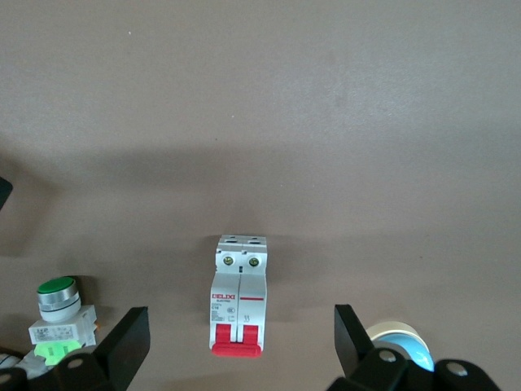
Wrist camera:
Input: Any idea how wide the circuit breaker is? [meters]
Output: approximately 0.04 metres
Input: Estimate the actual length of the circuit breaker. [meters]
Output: approximately 0.09 metres
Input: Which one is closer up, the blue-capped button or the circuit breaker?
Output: the circuit breaker
